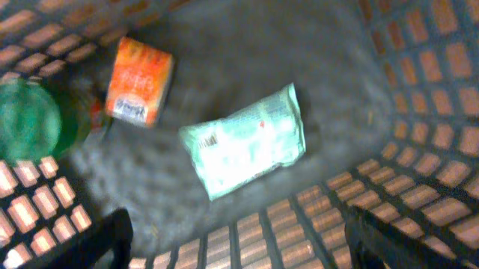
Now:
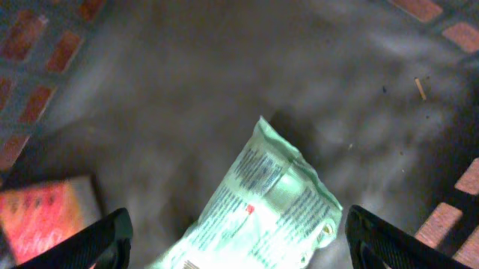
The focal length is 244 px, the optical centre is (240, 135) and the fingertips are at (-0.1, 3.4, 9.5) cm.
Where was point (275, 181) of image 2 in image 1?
[283, 116]
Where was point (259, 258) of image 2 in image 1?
[252, 151]
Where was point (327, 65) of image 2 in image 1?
[335, 79]
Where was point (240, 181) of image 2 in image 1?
[266, 107]
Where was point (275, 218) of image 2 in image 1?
[273, 136]
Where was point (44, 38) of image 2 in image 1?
out of view
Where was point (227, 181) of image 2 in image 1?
[257, 105]
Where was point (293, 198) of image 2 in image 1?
[287, 131]
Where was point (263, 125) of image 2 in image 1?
[290, 87]
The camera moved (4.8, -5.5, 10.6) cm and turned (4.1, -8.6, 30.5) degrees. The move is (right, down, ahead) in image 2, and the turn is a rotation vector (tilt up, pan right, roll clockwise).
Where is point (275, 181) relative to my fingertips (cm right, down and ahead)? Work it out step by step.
In image 1: (283, 116)
Lens distortion: small
Corrected for the turn = (283, 116) rotated by (-4.1, 8.6, -30.5) degrees = (308, 103)
Disparity in y = 103 - 181 = -78 px
Pixels from centre = 103 - 135 = -32 px
Depth = (focal length * move down - pixels from centre * move ahead) / disparity = (244 * (-5.5) - (-32) * 10.6) / (-78) = (-1342 - (-339.2)) / (-78) = -1002.8 / (-78) = 12.9 cm
Right of the camera = (x - centre x) * depth / focal length = (275 - 240) * 12.9 / 244 = 1.9 cm
Down from the camera = (y - centre y) * depth / focal length = (181 - 135) * 12.9 / 244 = 2.4 cm
From the fingertips = (right, down, depth) - fingertips = (1.9, 2.4, 12.9) - (-0.1, 3.4, 9.5) = (2.0, -1.0, 3.4) cm
Between the fingers? no
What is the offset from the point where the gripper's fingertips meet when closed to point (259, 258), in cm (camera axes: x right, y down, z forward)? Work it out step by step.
In image 1: (252, 151)
Lens distortion: small
Corrected for the turn = (252, 151) rotated by (-4.1, 8.6, -30.5) degrees = (299, 150)
Disparity in y = 150 - 258 = -108 px
Pixels from centre = 150 - 135 = 15 px
Depth = (focal length * move down - pixels from centre * move ahead) / disparity = (244 * (-5.5) - 15 * 10.6) / (-108) = (-1342 - 159) / (-108) = -1501 / (-108) = 13.9 cm
Right of the camera = (x - centre x) * depth / focal length = (259 - 240) * 13.9 / 244 = 1.1 cm
Down from the camera = (y - centre y) * depth / focal length = (258 - 135) * 13.9 / 244 = 7.0 cm
From the fingertips = (right, down, depth) - fingertips = (1.1, 7.0, 13.9) - (-0.1, 3.4, 9.5) = (1.2, 3.6, 4.4) cm
Between the fingers? no
